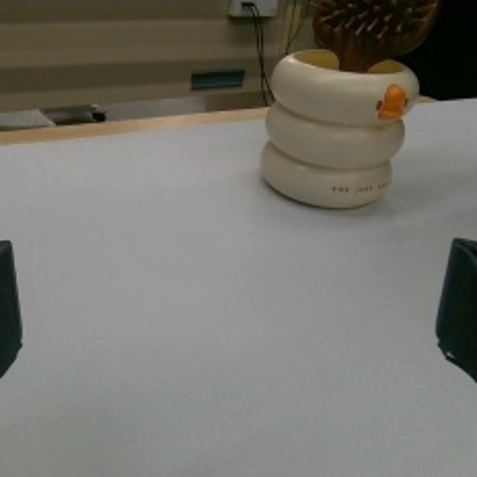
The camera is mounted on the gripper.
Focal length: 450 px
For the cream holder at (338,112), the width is 0.096 m.
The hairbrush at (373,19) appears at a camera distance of 0.299 m.
